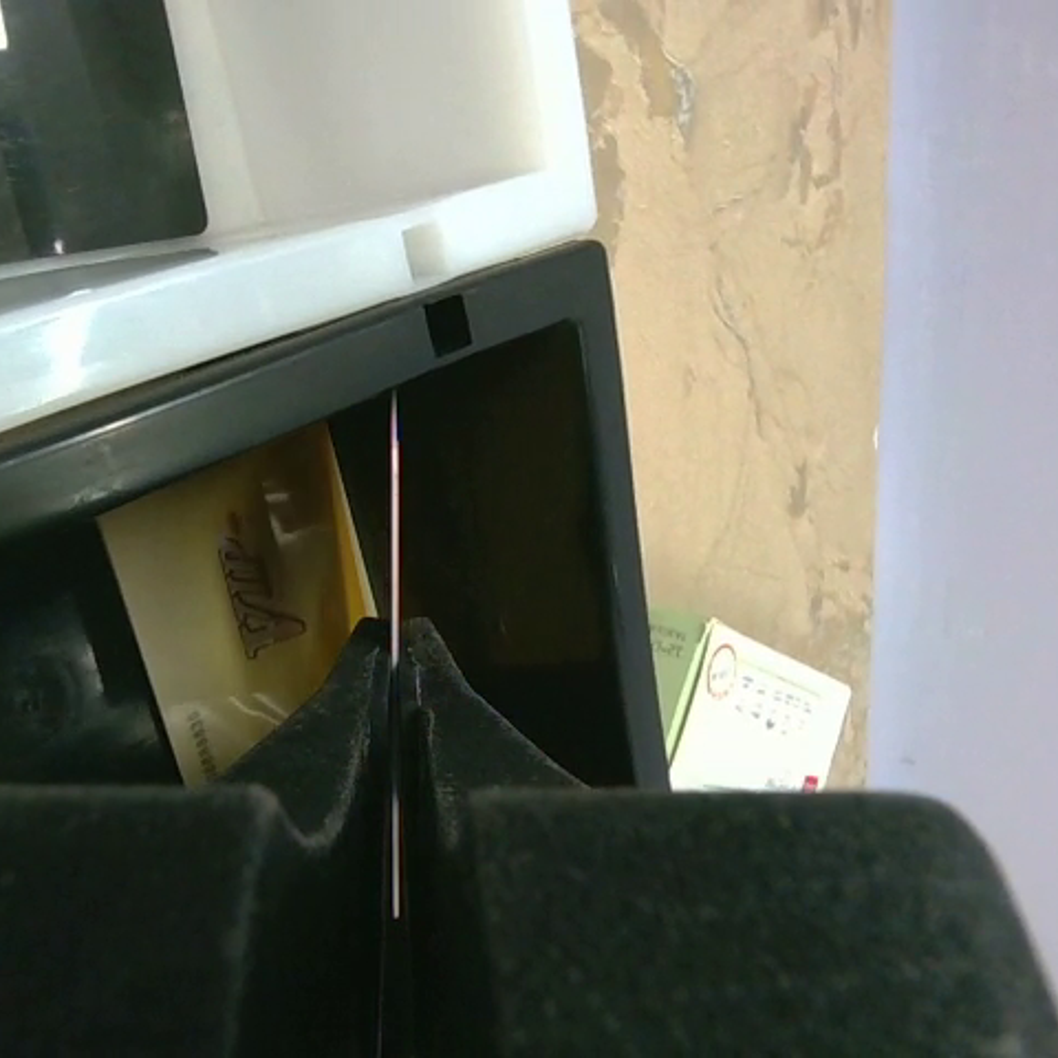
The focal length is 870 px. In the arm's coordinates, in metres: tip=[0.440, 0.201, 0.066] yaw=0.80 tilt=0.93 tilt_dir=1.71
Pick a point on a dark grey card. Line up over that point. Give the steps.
Dark grey card: pixel (29, 131)
Going straight down, the gripper lands at: (251, 579)
Error right in the image ≈ -0.039 m
Error up in the image ≈ 0.085 m
Image right, in the arm's axes = (cos(yaw), sin(yaw)) = (cos(0.80), sin(0.80)) = (0.697, 0.717)
Image up, in the arm's axes = (-sin(yaw), cos(yaw)) = (-0.717, 0.697)
Move = error right × image right + error up × image up = -0.039 × (0.697, 0.717) + 0.085 × (-0.717, 0.697) = (-0.088, 0.031) m
Goal = tip + move = (0.440, 0.201) + (-0.088, 0.031) = (0.352, 0.232) m
Length of the move = √((-0.088)² + 0.031²) = 0.093 m
Lined up already (within 0.02 m)? 0.093 ≥ 0.02, so no
